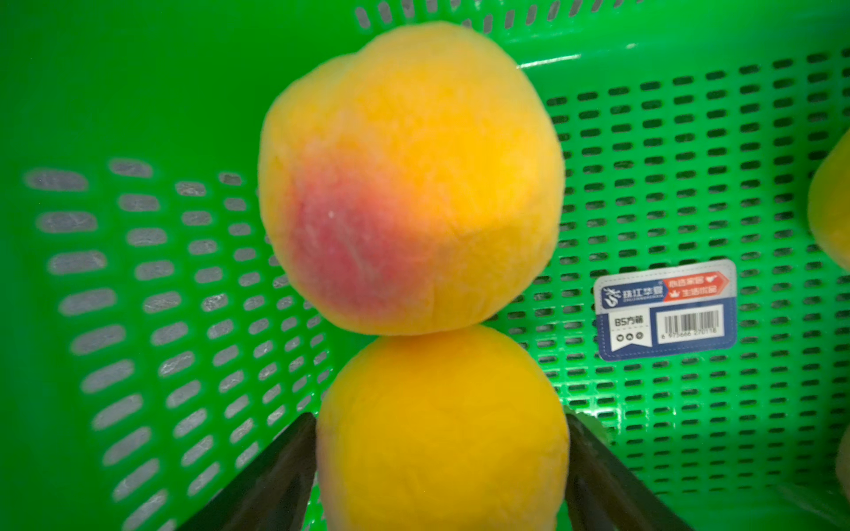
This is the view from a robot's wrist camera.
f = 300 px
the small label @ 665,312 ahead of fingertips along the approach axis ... 3.8 centimeters
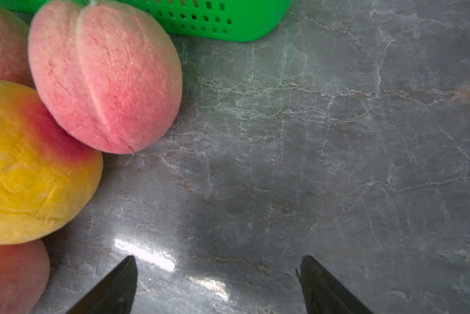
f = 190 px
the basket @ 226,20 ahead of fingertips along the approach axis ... 7.6 centimeters
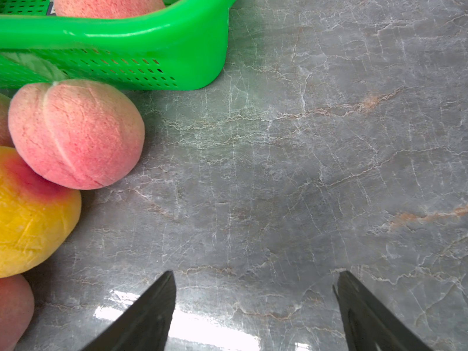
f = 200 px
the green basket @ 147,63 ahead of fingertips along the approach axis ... 9.5 centimeters
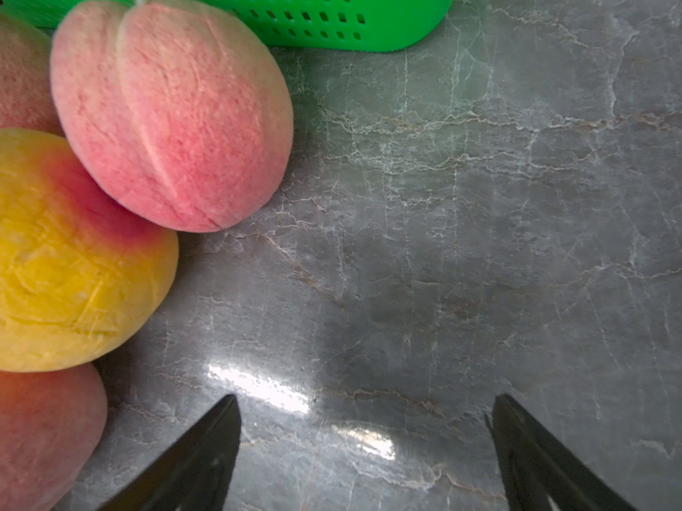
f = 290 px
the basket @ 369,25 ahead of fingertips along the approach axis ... 8.1 centimeters
